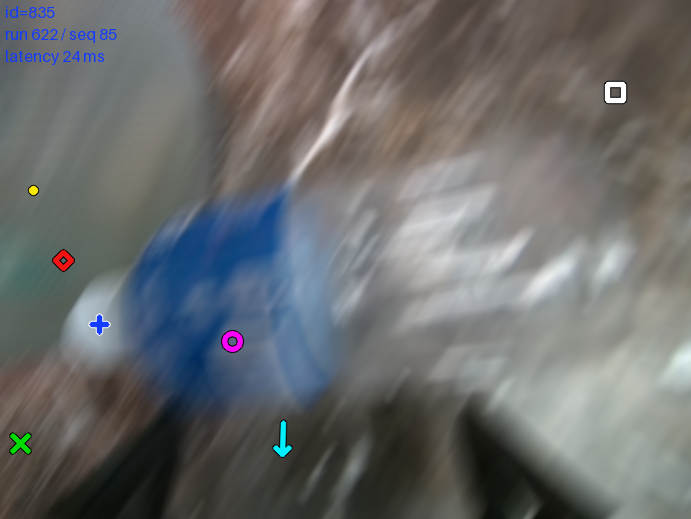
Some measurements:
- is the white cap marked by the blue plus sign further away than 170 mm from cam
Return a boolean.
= False
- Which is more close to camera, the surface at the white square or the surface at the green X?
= surface at the white square
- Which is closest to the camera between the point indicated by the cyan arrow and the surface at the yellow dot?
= surface at the yellow dot
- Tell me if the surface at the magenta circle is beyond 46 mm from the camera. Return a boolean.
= True
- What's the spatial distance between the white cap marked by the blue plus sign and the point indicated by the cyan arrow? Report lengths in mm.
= 88
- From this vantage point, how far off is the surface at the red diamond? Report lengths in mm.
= 91
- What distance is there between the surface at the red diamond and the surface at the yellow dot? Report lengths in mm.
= 27
